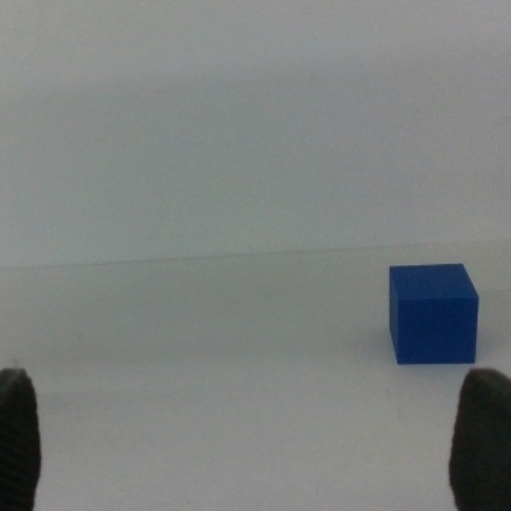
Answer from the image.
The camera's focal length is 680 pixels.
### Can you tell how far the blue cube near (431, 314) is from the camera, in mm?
The camera is 447 millimeters from the blue cube near (431, 314).

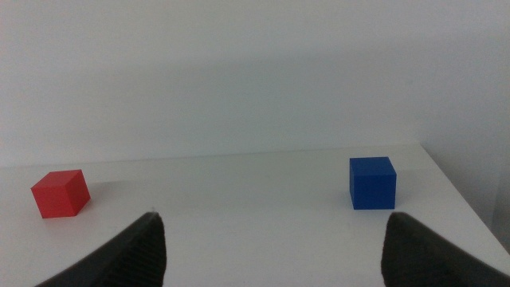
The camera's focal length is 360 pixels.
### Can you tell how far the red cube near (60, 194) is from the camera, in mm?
The camera is 504 millimeters from the red cube near (60, 194).

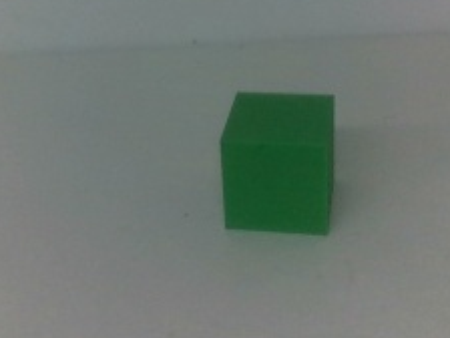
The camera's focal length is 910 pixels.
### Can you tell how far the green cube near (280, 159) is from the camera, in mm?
The camera is 429 millimeters from the green cube near (280, 159).

